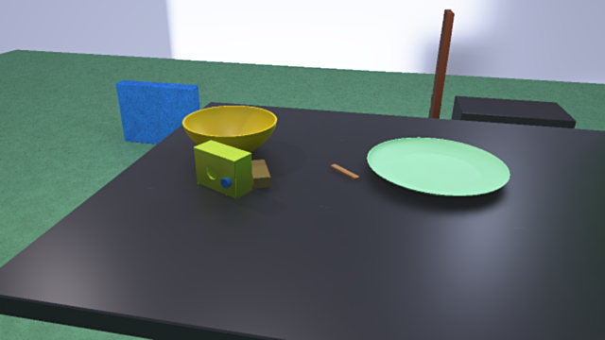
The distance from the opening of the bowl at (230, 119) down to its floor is 54 millimetres.
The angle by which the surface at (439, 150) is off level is 13 deg.
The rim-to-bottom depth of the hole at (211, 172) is 3 millimetres.
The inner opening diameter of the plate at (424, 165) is 234 millimetres.
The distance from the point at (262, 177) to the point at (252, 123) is 220 millimetres.
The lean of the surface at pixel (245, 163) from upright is 0 deg.
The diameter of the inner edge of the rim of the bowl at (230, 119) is 167 millimetres.
